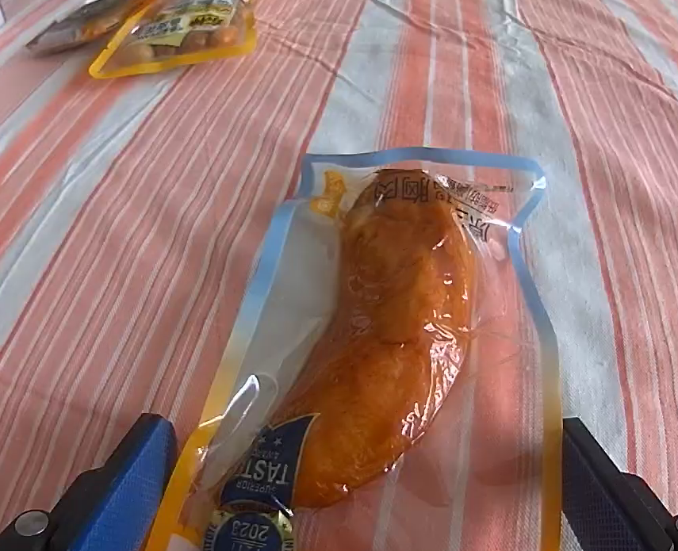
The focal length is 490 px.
which one is more distant point 606,361 or point 92,16
Answer: Point 92,16.
Between point 459,152 and point 166,20, how far is it? Report lengths in centimetres.
Answer: About 17.7 centimeters.
Is point 459,152 more in the foreground than point 166,20?
Answer: Yes.
Let me know the depth of point 620,302. Report lengths in centimetres.
Answer: About 13.4 centimeters.
does point 167,242 exceed 9 centimeters in distance from the camera
Answer: Yes.
